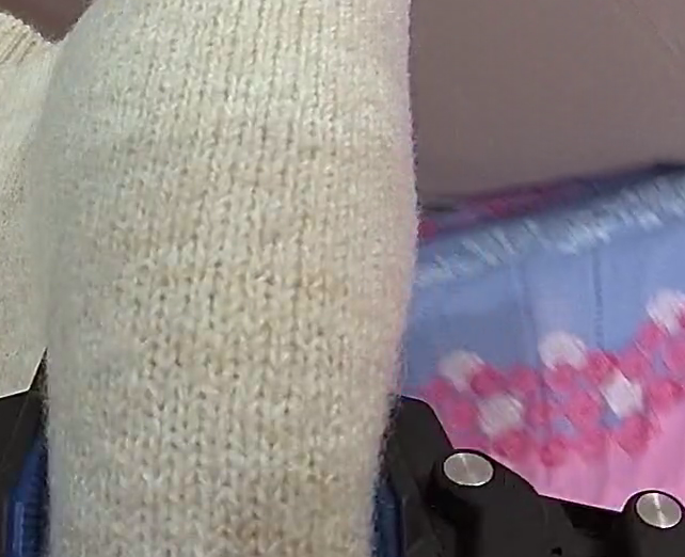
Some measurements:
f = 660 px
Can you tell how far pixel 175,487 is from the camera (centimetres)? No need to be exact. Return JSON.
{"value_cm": 7}
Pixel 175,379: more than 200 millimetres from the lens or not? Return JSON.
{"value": false}
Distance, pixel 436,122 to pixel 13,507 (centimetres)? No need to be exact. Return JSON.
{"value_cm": 56}
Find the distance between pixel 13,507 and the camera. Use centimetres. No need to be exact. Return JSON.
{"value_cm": 7}
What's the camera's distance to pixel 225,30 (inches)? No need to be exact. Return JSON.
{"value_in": 3}
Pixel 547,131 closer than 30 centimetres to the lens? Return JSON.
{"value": false}
